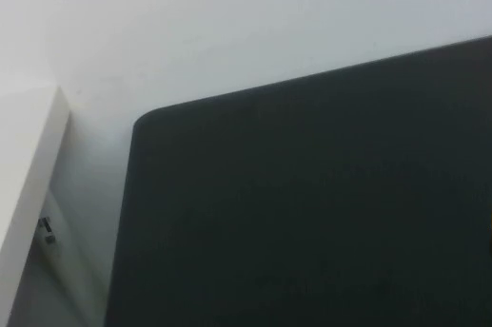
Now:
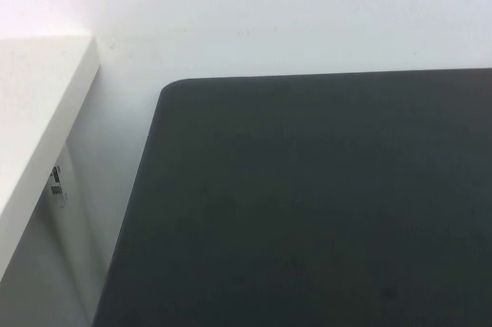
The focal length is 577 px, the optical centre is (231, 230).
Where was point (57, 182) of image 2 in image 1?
[50, 232]
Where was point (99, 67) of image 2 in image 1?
[69, 113]
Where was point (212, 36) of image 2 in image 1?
[174, 64]
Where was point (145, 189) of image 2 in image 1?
[130, 226]
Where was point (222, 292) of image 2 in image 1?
[219, 315]
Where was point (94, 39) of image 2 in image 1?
[60, 87]
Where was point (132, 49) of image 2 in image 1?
[99, 91]
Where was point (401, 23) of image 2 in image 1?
[354, 19]
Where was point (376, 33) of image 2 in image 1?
[332, 33]
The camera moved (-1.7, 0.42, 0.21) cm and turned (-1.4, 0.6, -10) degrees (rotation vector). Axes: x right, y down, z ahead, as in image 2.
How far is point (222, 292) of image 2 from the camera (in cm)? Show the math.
Same point in image 1: (219, 315)
Lens distortion: small
Without the rotation = (219, 315) rotated by (1.4, -0.6, 10) degrees = (200, 297)
Parallax in x = 200 - 222 = -22 px
Pixels from centre = 200 - 231 = -31 px
Depth = (focal length * move right - pixels from centre * move ahead) / parallax = (577 * (-1.7) - (-31) * 0.21) / (-22) = (-980.9 - (-6.51)) / (-22) = -974.39 / (-22) = 44.3 cm
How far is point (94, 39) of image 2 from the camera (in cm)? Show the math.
Same point in image 1: (60, 87)
Lens distortion: small
Without the rotation = (60, 87) rotated by (1.4, -0.6, 10) degrees = (81, 43)
Parallax in x = 81 - 94 = -13 px
Pixels from centre = 81 - 231 = -150 px
Depth = (focal length * move right - pixels from centre * move ahead) / parallax = (577 * (-1.7) - (-150) * 0.21) / (-13) = (-980.9 - (-31.5)) / (-13) = -949.4 / (-13) = 73.0 cm
